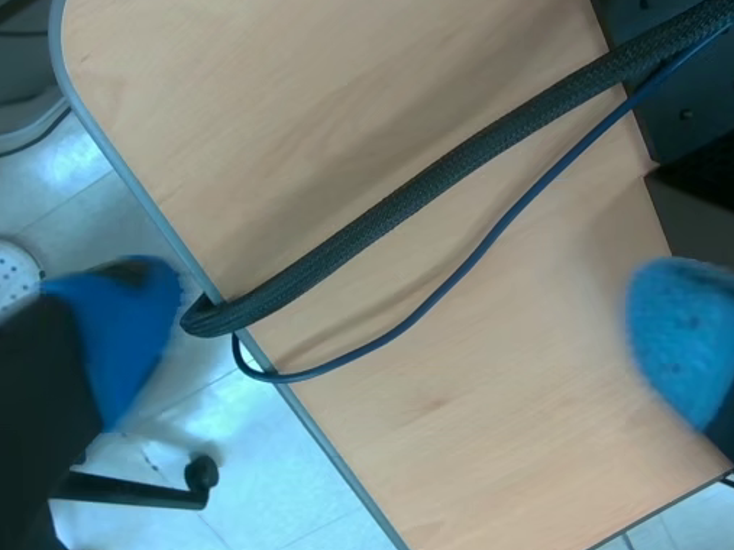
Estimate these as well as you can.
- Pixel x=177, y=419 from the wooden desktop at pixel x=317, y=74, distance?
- 976mm
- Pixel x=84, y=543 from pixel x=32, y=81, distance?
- 953mm
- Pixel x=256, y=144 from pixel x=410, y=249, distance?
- 98mm
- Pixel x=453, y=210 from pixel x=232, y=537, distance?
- 1145mm
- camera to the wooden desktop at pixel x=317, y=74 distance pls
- 273mm
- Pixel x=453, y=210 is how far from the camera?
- 304mm
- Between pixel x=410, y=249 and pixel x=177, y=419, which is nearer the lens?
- pixel x=410, y=249
